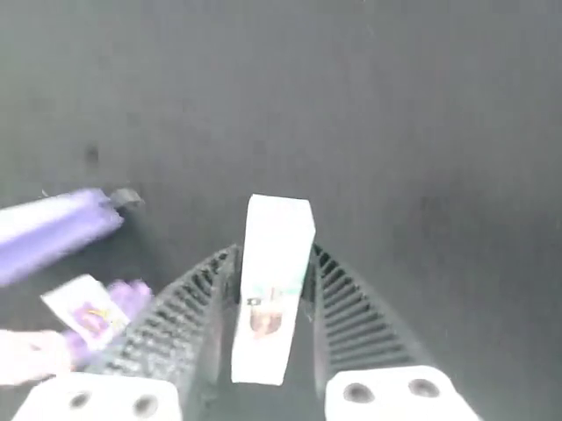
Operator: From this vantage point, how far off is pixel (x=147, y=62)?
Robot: approx. 0.286 meters
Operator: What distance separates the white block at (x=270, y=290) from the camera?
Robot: approx. 0.117 meters
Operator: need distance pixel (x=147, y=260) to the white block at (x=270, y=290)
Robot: approx. 0.162 meters
